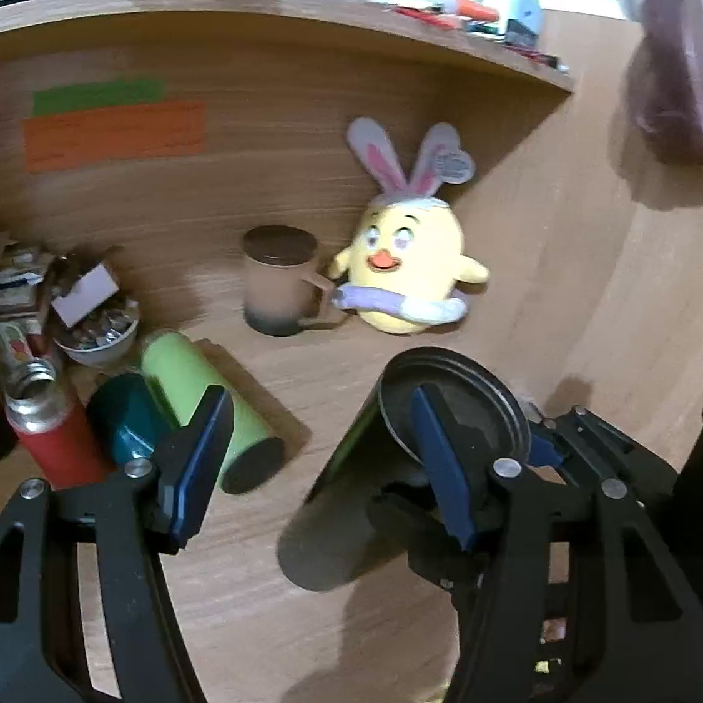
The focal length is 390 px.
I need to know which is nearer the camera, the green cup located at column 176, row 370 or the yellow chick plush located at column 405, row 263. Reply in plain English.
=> That's the green cup.
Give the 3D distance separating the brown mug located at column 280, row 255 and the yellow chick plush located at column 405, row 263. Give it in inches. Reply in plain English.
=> Straight line: 5.7 inches.
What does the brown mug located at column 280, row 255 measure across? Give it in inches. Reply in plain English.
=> 3.9 inches or so.
